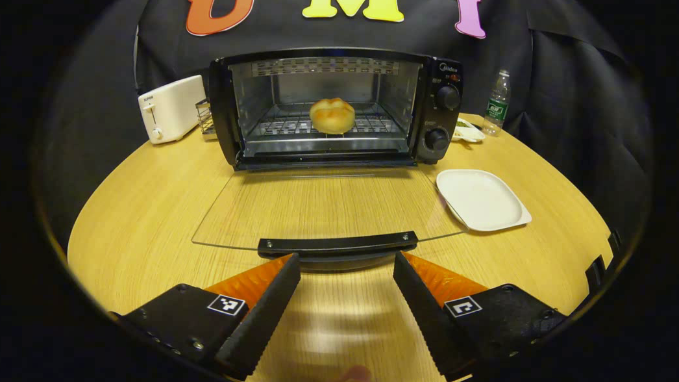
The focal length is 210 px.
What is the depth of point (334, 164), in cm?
28.8
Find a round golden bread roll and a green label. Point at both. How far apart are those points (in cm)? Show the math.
Round golden bread roll: pixel (332, 115), depth: about 27.5 cm
Green label: pixel (496, 102), depth: about 39.8 cm
Gap in the image plane: about 40.1 cm
Depth gap = 39.8 - 27.5 = 12.3 cm
Total distance = sqrt(gap in the image plane^2 + depth gap^2) = sqrt(40.1^2 + 12.3^2) = 41.9 cm
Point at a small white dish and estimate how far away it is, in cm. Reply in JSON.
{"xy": [468, 130], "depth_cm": 42.2}
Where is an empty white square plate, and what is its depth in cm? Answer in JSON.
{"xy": [482, 199], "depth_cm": 24.4}
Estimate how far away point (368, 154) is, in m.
0.290
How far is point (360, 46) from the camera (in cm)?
52.6
